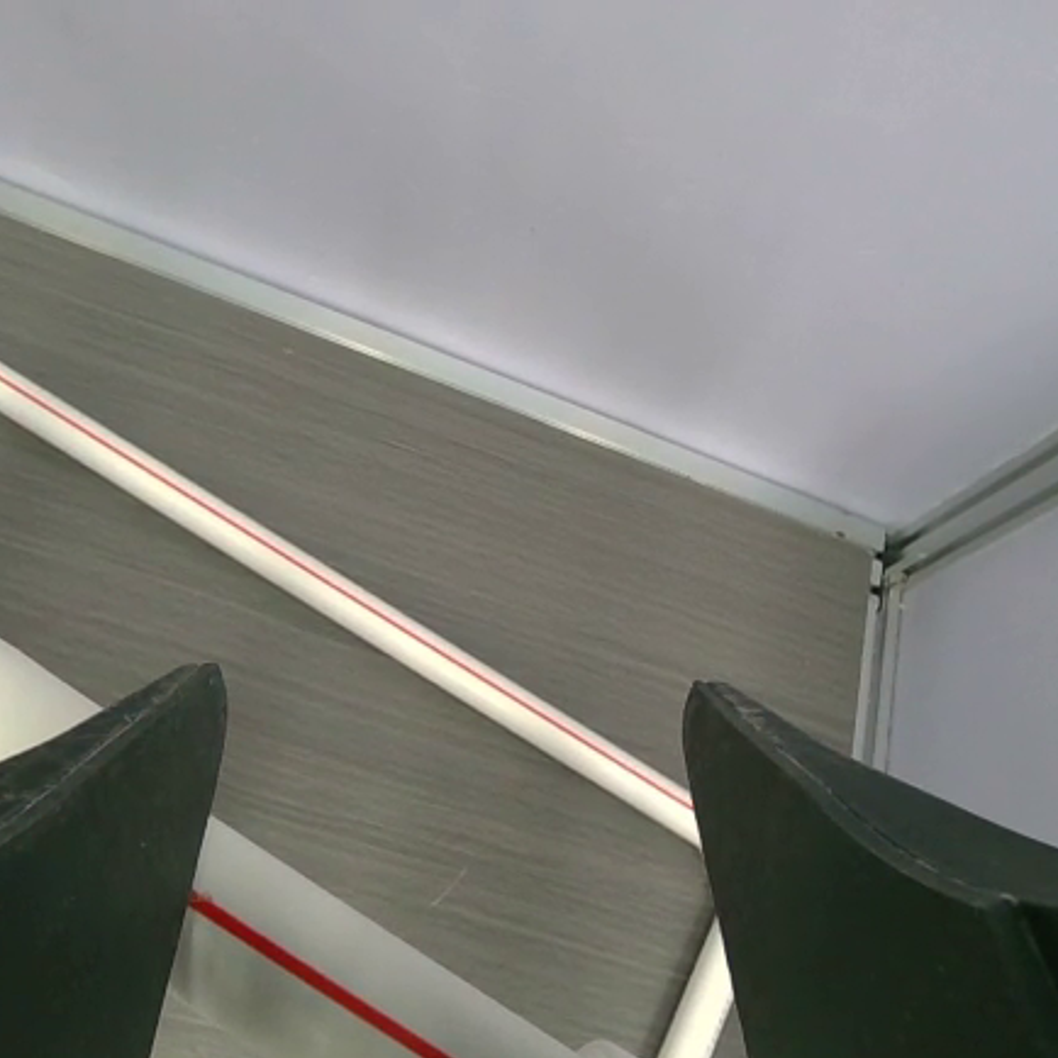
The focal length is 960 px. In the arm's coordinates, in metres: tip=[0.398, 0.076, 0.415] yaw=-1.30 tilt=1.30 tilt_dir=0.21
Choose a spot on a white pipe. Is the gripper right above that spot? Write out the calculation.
White pipe: at (145, 469)
Spot straight below the gripper: (278, 915)
Error right in the image ~ -0.099 m
Error up in the image ~ 0.238 m
Image right, in the arm's axes = (cos(yaw), sin(yaw)) = (cos(-1.30), sin(-1.30)) = (0.267, -0.964)
Image up, in the arm's axes = (-sin(yaw), cos(yaw)) = (0.964, 0.267)
Move = error right * image right + error up * image up = -0.099 * (0.267, -0.964) + 0.238 * (0.964, 0.267) = (0.203, 0.159) m
Goal = tip + move = (0.398, 0.076) + (0.203, 0.159) = (0.601, 0.235) m
Distance to move = sqrt(0.203**2 + 0.159**2) = 0.258 m
Lined up (within 0.02 m)? 0.258 >= 0.02, so no
